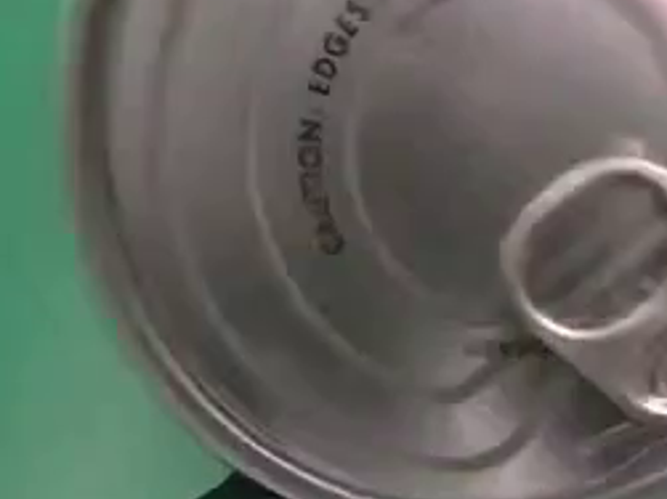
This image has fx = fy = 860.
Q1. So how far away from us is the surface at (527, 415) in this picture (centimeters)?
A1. 9.1 cm

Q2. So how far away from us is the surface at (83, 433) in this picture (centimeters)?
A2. 13.1 cm

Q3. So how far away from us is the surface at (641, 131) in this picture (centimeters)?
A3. 9.1 cm

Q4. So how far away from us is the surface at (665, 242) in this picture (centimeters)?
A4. 9.0 cm

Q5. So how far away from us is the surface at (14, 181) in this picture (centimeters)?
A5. 15.2 cm

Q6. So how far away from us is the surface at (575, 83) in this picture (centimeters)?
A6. 9.2 cm

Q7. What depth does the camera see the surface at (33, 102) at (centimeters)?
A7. 15.9 cm

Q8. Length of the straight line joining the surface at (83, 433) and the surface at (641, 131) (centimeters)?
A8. 9.0 cm

